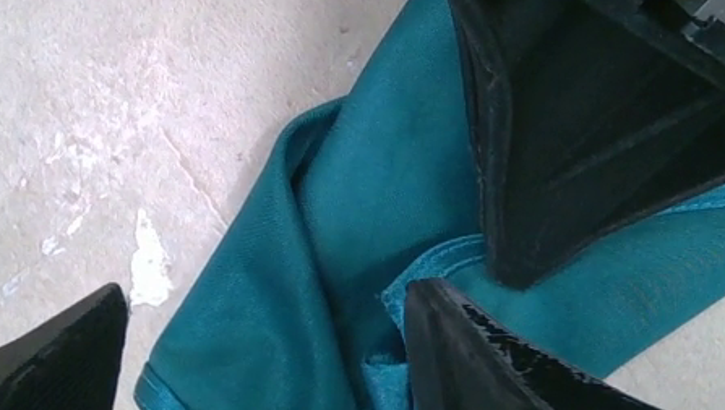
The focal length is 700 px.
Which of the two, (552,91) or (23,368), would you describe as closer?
(23,368)

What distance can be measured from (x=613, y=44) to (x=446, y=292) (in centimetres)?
5.8

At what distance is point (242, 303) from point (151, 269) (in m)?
0.039

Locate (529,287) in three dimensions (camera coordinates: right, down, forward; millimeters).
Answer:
(46, 23, 197)

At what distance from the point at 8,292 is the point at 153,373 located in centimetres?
6.3

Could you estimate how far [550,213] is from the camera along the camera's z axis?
169 millimetres

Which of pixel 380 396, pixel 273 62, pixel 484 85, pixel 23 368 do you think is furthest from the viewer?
pixel 273 62

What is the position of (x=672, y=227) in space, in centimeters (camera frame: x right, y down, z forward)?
(8.2, 0.6, 19.2)

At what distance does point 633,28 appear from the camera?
0.387 feet

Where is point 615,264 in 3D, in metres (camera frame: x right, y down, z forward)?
(0.069, 0.016, 0.196)

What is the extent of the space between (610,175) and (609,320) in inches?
2.16

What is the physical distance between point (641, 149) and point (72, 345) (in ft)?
0.397

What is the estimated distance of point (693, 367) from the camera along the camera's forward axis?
0.204 meters

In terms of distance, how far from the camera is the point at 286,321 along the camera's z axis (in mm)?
187

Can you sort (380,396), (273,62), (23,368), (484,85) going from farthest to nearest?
(273,62) → (380,396) → (484,85) → (23,368)

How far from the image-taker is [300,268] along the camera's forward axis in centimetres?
18.8

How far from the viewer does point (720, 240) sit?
0.190 meters

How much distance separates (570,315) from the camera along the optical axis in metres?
0.199

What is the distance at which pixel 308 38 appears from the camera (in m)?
0.199

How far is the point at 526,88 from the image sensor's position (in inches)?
5.44

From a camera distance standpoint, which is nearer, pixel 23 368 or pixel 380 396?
pixel 23 368

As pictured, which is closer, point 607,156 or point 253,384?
point 607,156
